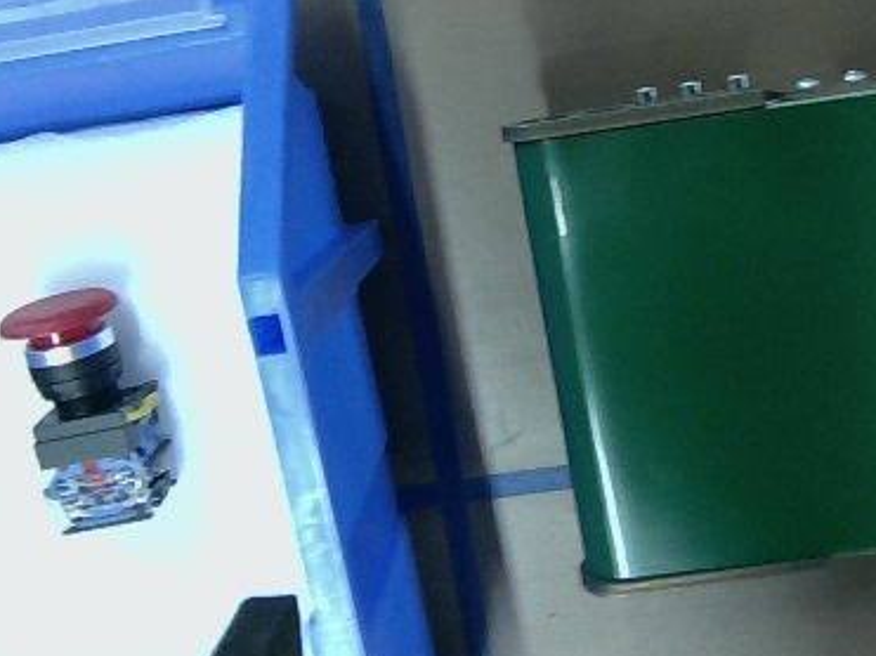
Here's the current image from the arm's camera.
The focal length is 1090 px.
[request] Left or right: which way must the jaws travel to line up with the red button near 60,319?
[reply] left
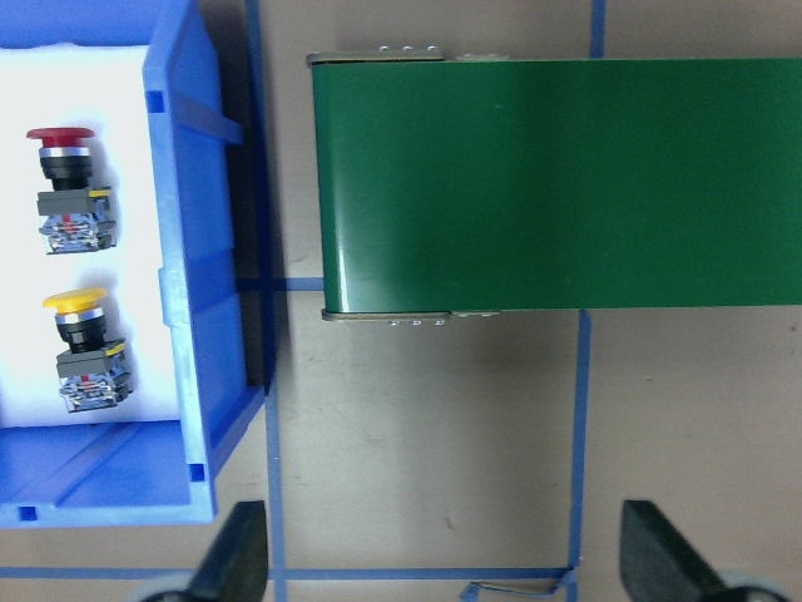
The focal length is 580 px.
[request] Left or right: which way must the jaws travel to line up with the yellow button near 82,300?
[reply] left
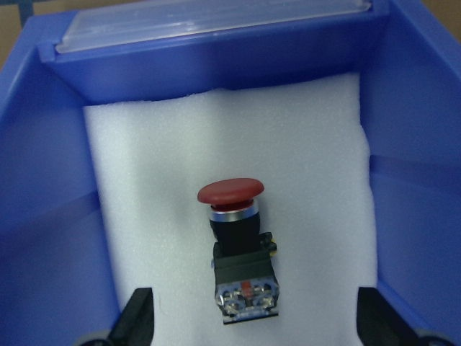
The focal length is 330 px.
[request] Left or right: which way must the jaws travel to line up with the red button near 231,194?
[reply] left
